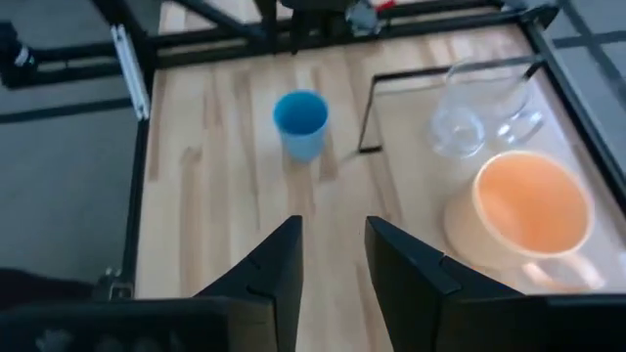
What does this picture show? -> A gripper's two dark fingers are above a light wooden table that holds a blue cup, an orange mug and a clear glass item, with black metal bars around the edges.
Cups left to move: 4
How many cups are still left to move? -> 4 cups
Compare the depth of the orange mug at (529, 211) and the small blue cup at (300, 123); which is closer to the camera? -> orange mug
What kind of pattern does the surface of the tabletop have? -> Woodgrain
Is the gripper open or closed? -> Open
